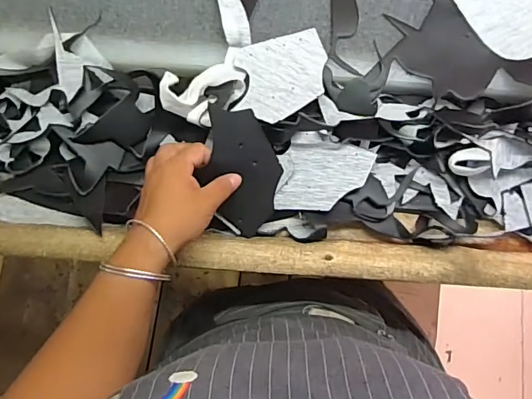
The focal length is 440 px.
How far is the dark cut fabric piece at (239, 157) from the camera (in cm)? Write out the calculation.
Edge pixels: (246, 109), (245, 237)
True span ≈ 13.7 cm
Apparent span = √((246 − 245)² + (237 − 109)²) = 128 px
Distance from the camera = focal length × true span / apparent span = 440 × 13.7 / 128 = 47.1 cm
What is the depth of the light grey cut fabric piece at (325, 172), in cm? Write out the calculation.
Edge pixels: (279, 160), (375, 160)
True span ≈ 10.6 cm
Apparent span = 375 − 279 = 96 px
Distance from the camera = focal length × true span / apparent span = 440 × 10.6 / 96 = 48.6 cm
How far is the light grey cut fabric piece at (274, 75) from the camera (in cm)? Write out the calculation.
Edge pixels: (280, 36), (279, 121)
True span ≈ 9.4 cm
Apparent span = √((280 − 279)² + (121 − 36)²) = 85 px
Distance from the camera = focal length × true span / apparent span = 440 × 9.4 / 85 = 48.7 cm
